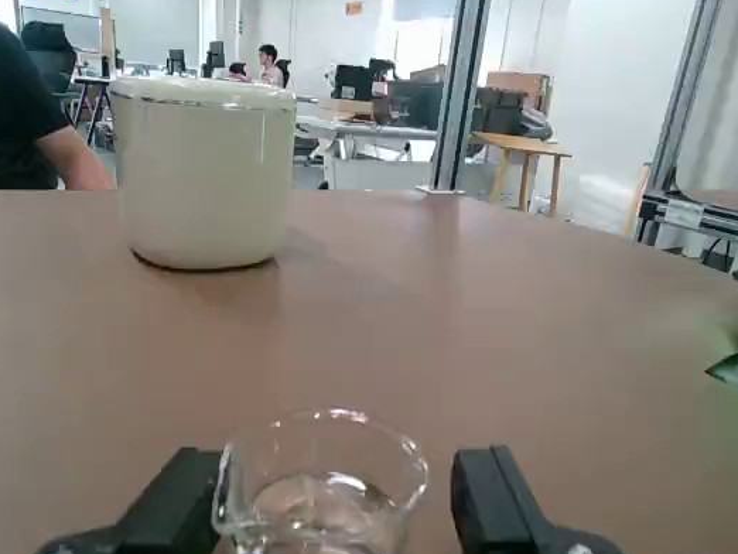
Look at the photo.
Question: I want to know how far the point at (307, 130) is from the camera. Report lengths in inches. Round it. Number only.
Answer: 98

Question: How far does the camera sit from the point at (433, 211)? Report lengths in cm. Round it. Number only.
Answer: 75

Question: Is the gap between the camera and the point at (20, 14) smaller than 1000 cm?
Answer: yep

